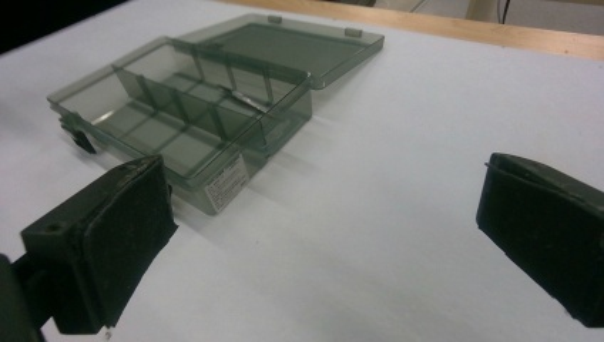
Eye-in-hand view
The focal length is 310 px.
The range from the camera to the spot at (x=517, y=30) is 36.3 centimetres.
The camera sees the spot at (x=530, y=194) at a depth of 6.8 centimetres.
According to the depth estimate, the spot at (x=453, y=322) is 15.1 centimetres from the camera.
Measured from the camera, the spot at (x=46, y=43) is 48.7 centimetres away.
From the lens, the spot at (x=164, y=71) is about 34.3 centimetres away.
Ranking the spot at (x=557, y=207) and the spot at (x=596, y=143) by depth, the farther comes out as the spot at (x=596, y=143).
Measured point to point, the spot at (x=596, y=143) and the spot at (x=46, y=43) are 69.1 centimetres apart.
